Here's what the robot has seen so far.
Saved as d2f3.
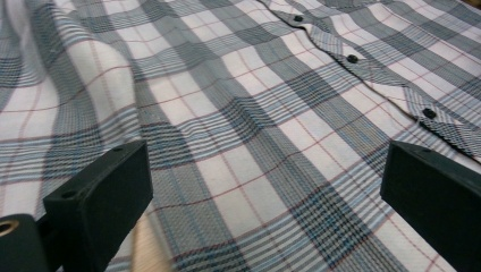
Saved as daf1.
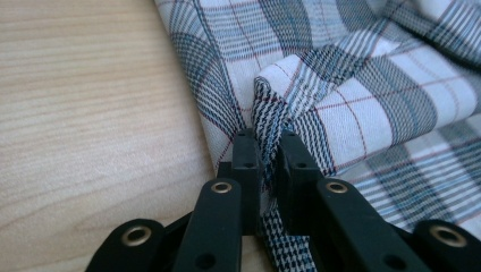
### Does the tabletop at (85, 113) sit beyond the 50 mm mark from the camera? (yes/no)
Yes

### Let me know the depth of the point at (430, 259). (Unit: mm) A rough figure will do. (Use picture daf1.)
53 mm

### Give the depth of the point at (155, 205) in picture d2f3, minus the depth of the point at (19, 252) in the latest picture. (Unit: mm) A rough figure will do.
50 mm

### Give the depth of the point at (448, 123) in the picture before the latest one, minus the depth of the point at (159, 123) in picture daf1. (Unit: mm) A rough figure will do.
73 mm

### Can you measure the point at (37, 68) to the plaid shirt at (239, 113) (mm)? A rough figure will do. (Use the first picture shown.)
168 mm

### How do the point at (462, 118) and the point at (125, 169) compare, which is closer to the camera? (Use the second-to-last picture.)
The point at (125, 169)

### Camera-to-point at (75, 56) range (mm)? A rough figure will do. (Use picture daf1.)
134 mm

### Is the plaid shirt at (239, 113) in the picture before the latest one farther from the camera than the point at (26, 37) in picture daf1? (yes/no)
Yes

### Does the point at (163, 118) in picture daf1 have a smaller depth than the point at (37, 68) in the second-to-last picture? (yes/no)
Yes

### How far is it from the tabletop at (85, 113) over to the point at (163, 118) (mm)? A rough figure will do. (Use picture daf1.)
36 mm

